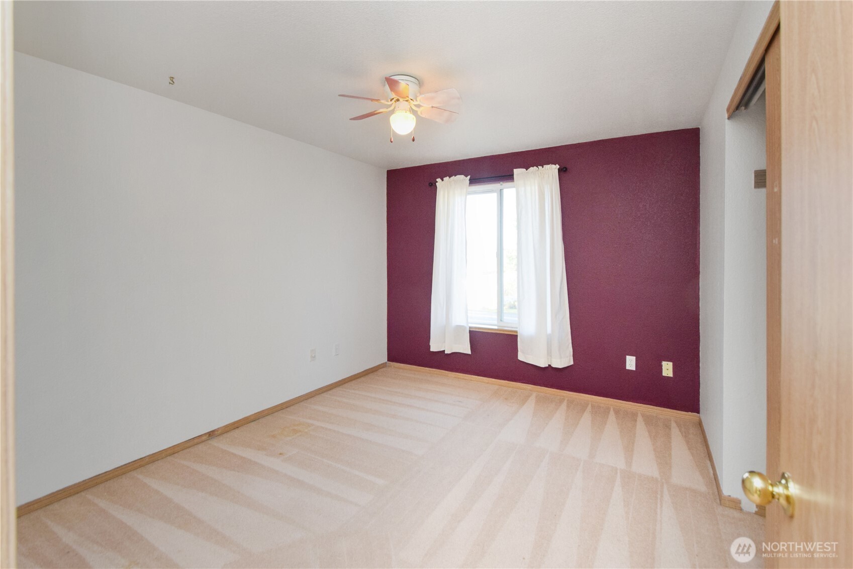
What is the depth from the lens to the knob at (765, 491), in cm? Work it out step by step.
Edge pixels: (742, 490), (795, 490)
Actual size parallel to the image plane ≈ 9.0 cm
Apparent size = 795 − 742 = 53 px
Focal length ≈ 360 px
Depth = focal length × actual size / apparent size = 360 × 9.0 / 53 = 61.1 cm
